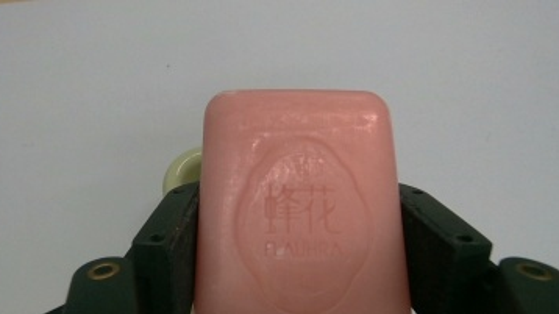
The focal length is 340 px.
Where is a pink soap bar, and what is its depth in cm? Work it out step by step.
Pixel: (302, 292)
Edges: (199, 232), (400, 232)
Size in pixels = 400 − 199 = 201 px
Actual size ≈ 4.9 cm
Depth = focal length × actual size / size in pixels = 340 × 4.9 / 201 = 8.3 cm
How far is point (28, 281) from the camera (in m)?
0.16
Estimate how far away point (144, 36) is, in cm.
23.7
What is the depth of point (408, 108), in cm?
22.0
